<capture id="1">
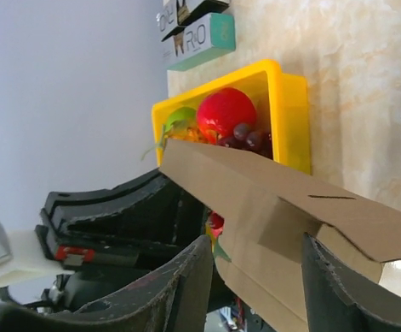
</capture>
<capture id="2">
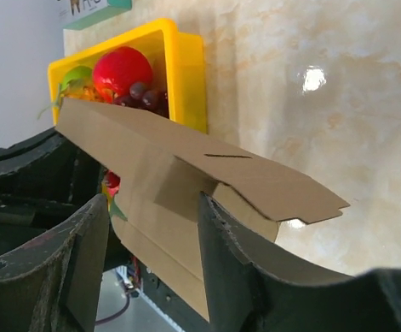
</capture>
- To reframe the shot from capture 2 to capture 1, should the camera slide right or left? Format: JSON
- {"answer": "left"}
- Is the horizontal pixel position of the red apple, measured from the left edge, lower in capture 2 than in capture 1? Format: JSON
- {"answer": "yes"}
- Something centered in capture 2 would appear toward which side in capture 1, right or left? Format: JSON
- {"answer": "right"}
